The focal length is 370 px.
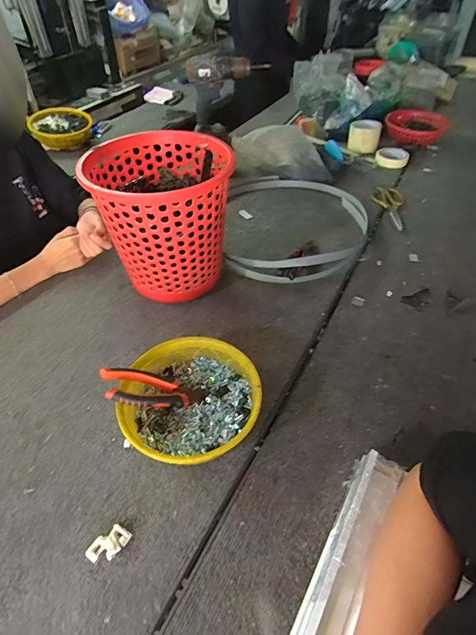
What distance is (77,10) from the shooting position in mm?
1567

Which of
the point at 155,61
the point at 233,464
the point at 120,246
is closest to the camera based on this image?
the point at 233,464

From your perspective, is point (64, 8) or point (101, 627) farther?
point (64, 8)

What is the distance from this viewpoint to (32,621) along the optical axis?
38.9 centimetres

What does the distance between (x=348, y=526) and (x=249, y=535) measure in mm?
122

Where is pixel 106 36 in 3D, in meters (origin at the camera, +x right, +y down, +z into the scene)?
(-0.600, -1.281, 1.686)

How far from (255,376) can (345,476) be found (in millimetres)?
177

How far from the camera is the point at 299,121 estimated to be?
4.273 feet

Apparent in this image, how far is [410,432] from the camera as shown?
53.8 centimetres

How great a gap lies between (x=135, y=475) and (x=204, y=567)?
142mm

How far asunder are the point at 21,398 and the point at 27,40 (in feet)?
5.375

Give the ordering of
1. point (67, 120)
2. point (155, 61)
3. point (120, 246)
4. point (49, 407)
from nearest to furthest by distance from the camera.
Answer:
1. point (49, 407)
2. point (120, 246)
3. point (67, 120)
4. point (155, 61)

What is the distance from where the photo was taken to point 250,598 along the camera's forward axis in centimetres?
40.4

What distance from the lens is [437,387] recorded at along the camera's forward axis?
58.9 centimetres

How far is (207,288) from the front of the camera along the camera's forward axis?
2.344ft

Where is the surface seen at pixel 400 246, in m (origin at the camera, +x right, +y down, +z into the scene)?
(0.367, -0.159, 0.834)

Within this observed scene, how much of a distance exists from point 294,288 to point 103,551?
542mm

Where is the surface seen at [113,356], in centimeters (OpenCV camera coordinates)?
(-21.3, 6.8, 63.3)

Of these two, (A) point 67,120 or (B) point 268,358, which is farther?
(A) point 67,120

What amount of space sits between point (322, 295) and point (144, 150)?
0.439 meters

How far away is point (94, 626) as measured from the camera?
1.267 ft

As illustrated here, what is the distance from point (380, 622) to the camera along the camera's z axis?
1.063 ft

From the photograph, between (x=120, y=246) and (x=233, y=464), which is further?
(x=120, y=246)
